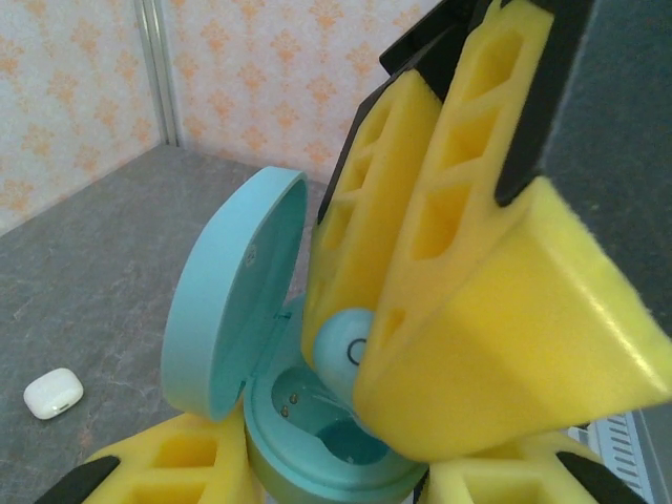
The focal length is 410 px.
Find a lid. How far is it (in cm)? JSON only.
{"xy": [238, 268], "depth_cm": 6.1}
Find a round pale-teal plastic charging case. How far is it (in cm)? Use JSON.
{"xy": [232, 341], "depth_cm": 7.7}
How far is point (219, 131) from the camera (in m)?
0.878
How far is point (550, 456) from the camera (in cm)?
6.0
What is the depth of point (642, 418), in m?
0.449
